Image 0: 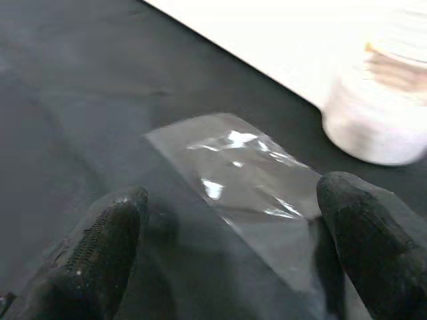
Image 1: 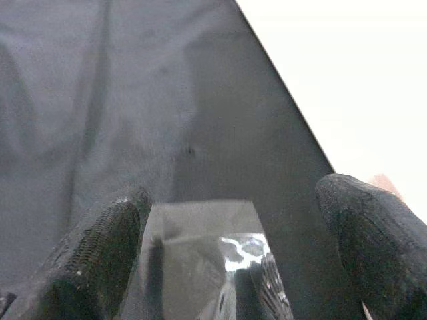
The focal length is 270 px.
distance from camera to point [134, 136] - 6.9 inches.
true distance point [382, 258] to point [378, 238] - 0.2 inches.
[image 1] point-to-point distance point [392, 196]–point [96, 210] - 3.2 inches.
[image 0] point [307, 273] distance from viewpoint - 3.8 inches.
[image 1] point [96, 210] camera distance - 3.0 inches.
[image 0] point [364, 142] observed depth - 5.4 inches.
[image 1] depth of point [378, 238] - 2.6 inches.
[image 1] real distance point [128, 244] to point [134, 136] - 4.3 inches.
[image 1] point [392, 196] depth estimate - 2.9 inches.
